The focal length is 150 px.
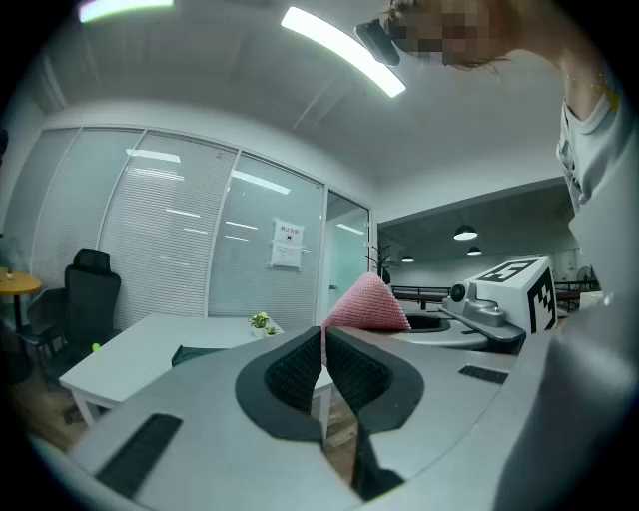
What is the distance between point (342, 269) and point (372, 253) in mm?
606

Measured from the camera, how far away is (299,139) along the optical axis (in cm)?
161.8

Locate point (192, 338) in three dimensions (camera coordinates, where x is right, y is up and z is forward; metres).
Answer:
(-0.671, -0.453, 0.603)

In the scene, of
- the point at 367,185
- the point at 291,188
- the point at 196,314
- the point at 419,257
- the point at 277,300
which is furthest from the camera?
the point at 419,257

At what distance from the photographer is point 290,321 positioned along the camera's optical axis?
1398mm

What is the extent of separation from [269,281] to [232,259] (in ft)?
1.241

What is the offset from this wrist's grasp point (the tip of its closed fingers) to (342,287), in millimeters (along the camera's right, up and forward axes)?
(308, -369, 1743)

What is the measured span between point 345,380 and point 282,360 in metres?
0.046

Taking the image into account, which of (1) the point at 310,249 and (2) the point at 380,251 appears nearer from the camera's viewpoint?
(1) the point at 310,249

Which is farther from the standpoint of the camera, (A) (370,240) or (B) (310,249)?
(A) (370,240)

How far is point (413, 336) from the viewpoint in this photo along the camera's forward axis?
0.083 m

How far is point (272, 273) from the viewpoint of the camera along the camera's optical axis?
4.422 feet

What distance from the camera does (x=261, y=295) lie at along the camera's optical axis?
1.275m

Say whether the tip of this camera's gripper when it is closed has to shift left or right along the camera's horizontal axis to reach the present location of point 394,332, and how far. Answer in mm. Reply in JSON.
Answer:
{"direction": "right", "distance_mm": 47}

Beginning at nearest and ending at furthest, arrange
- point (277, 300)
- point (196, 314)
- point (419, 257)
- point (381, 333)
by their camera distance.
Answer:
point (381, 333) → point (196, 314) → point (277, 300) → point (419, 257)

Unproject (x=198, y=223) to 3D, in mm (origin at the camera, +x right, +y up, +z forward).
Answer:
(-970, 255, 1024)

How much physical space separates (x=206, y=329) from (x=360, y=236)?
206.1 centimetres

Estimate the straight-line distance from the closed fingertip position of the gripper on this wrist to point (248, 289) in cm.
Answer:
129.1

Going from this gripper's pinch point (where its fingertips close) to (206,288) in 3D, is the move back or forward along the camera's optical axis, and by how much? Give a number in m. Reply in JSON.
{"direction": "forward", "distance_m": 0.912}

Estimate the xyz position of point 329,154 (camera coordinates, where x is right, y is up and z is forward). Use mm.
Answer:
(171, 1405, 1877)

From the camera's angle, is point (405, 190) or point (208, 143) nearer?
point (208, 143)

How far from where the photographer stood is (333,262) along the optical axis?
1810 millimetres

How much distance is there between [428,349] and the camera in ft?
0.185

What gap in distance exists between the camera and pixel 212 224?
3.572ft

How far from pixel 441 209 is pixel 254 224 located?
7.143ft

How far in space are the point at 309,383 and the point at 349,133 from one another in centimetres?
271.3

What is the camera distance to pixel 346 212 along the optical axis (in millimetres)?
2023
